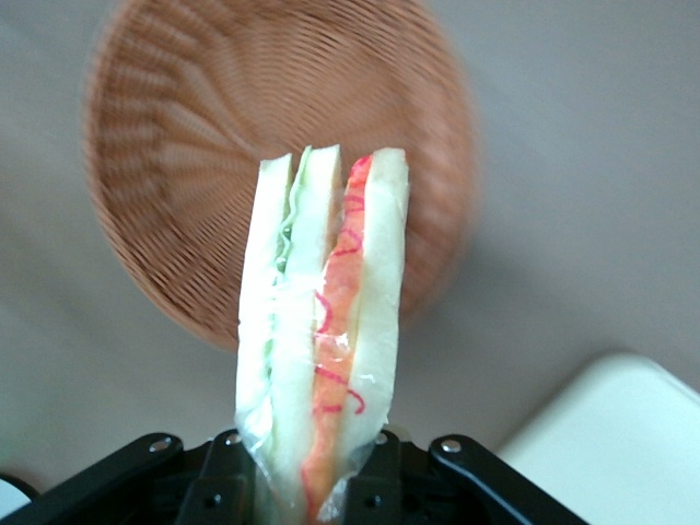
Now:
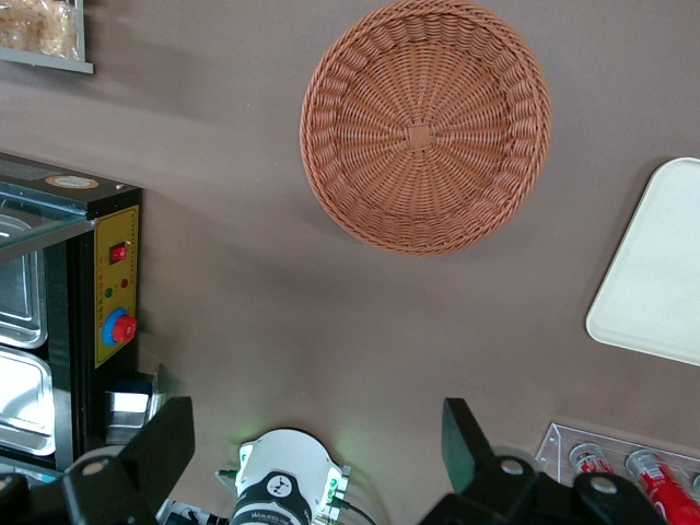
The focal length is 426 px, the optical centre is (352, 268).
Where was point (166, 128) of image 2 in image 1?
out of view
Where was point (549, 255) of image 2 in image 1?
[415, 412]
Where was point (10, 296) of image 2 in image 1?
out of view
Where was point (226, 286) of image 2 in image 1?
out of view
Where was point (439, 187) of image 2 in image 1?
hidden
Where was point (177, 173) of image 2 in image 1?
out of view
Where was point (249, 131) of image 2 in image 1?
[54, 58]
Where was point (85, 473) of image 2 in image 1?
on the gripper
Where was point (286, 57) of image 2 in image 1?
out of view
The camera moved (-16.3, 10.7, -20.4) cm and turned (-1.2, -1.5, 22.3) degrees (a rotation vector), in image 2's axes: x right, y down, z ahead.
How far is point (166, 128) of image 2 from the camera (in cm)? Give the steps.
Match in image 1: out of view, so can't triangulate
Estimated depth ≈ 59.4 cm
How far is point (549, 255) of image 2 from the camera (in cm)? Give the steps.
Match in image 1: (415, 412)
Lens distortion: small
With the camera's turn undone = (415, 412) rotated by (1.2, 1.5, -22.3) degrees = (474, 366)
Shift in y = 366 - 255 = 111 px
Pixels from centre = 366 - 268 = 98 px
Depth = (focal length · move down - pixels from centre · move ahead) / shift = (426 · 10.7 - 98 · (-20.4)) / 111 = (4558.2 - (-1999.2)) / 111 = 6557.4 / 111 = 59.1 cm
